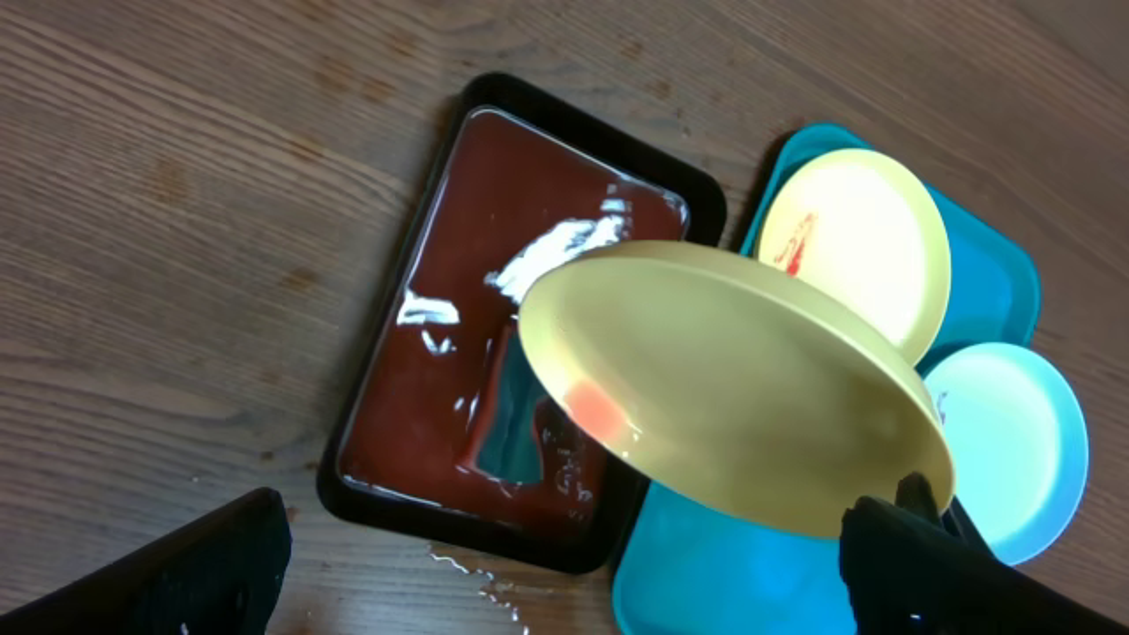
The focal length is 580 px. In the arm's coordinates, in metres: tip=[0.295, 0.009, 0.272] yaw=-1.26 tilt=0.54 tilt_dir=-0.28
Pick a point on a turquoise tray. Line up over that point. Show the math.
Turquoise tray: pixel (724, 582)
Going straight down, the gripper lands at: (421, 365)
Error right in the image ≈ 0.222 m
Error up in the image ≈ -0.169 m
Image right, in the arm's axes = (cos(yaw), sin(yaw)) = (cos(-1.26), sin(-1.26)) = (0.306, -0.952)
Image up, in the arm's axes = (-sin(yaw), cos(yaw)) = (0.952, 0.306)
Move = error right × image right + error up × image up = 0.222 × (0.306, -0.952) + (-0.169) × (0.952, 0.306) = (-0.093, -0.263) m
Goal = tip + move = (0.295, 0.009) + (-0.093, -0.263) = (0.202, -0.254) m
Distance to move = √((-0.093)² + (-0.263)²) = 0.279 m
Lined up to begin with (within 0.02 m)? 0.279 ≥ 0.02, so no
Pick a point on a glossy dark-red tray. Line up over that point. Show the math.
Glossy dark-red tray: pixel (457, 336)
Going straight down, the gripper lands at: (421, 365)
Error right in the image ≈ 0.022 m
Error up in the image ≈ 0.018 m
Image right, in the arm's axes = (cos(yaw), sin(yaw)) = (cos(-1.26), sin(-1.26)) = (0.306, -0.952)
Image up, in the arm's axes = (-sin(yaw), cos(yaw)) = (0.952, 0.306)
Move = error right × image right + error up × image up = 0.022 × (0.306, -0.952) + 0.018 × (0.952, 0.306) = (0.024, -0.015) m
Goal = tip + move = (0.295, 0.009) + (0.024, -0.015) = (0.319, -0.006) m
Distance to move = √(0.024² + (-0.015)²) = 0.028 m
Lined up to begin with (within 0.02 m)? 0.028 ≥ 0.02, so no
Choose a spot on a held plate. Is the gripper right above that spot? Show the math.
Held plate: pixel (741, 406)
Going straight down, the gripper lands at: (421, 365)
Error right in the image ≈ 0.130 m
Error up in the image ≈ -0.008 m
Image right, in the arm's axes = (cos(yaw), sin(yaw)) = (cos(-1.26), sin(-1.26)) = (0.306, -0.952)
Image up, in the arm's axes = (-sin(yaw), cos(yaw)) = (0.952, 0.306)
Move = error right × image right + error up × image up = 0.130 × (0.306, -0.952) + (-0.008) × (0.952, 0.306) = (0.032, -0.126) m
Goal = tip + move = (0.295, 0.009) + (0.032, -0.126) = (0.327, -0.117) m
Distance to move = √(0.032² + (-0.126)²) = 0.130 m
Lined up (within 0.02 m)? 0.130 ≥ 0.02, so no
